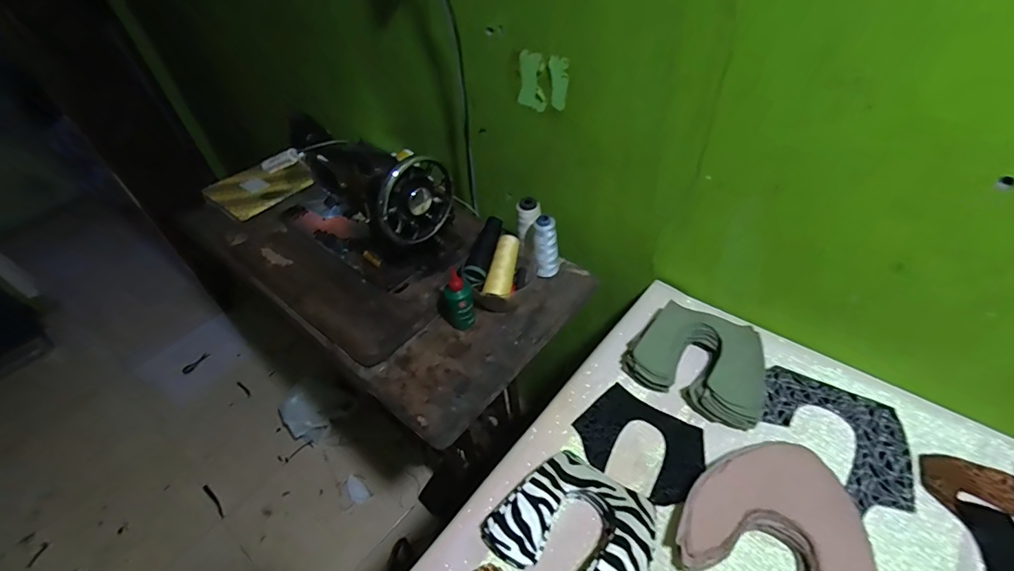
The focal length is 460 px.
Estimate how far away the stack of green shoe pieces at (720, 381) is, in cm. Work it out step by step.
Edge pixels: (622, 355), (765, 401)
Actual span ≈ 20.5 cm
Span in pixels = √((765 − 622)² + (401 − 355)²) = 150 px
Distance = focal length × actual span / span in pixels = 460 × 20.5 / 150 = 62.9 cm
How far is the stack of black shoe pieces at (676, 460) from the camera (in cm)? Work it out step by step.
Edge pixels: (587, 408), (697, 477)
Actual span ≈ 16.2 cm
Span in pixels = √((697 − 587)² + (477 − 408)²) = 130 px
Distance = focal length × actual span / span in pixels = 460 × 16.2 / 130 = 57.3 cm
